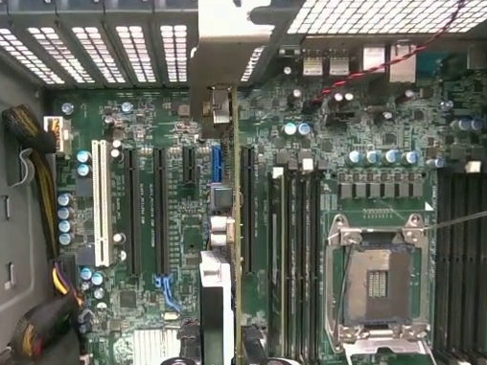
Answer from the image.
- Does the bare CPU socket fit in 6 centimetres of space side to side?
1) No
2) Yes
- 1
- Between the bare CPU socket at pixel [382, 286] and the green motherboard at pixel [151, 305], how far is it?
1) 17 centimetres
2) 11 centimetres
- 1
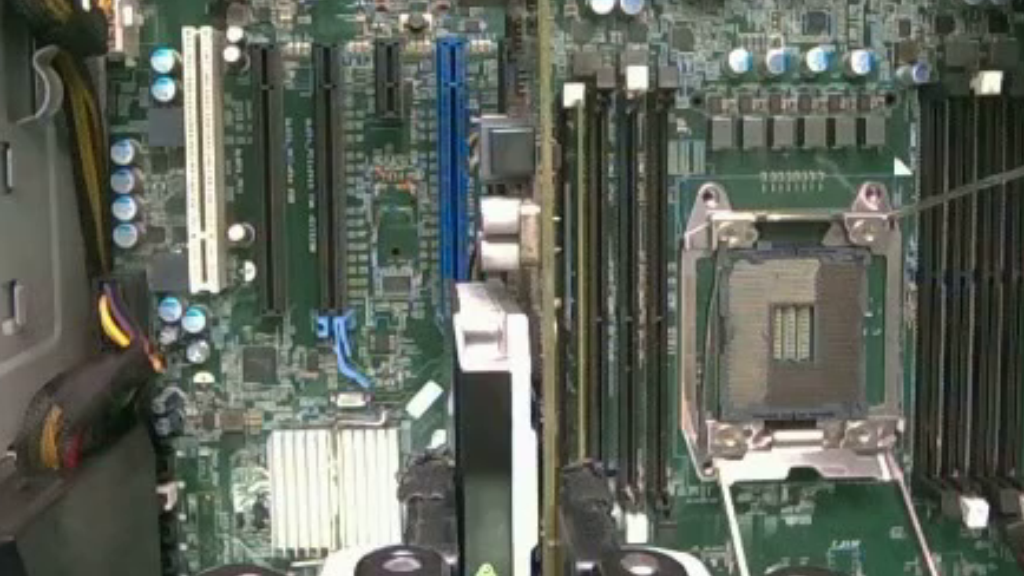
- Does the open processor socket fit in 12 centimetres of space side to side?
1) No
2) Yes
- 2
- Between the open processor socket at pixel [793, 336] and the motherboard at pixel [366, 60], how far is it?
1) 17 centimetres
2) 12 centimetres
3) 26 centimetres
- 1
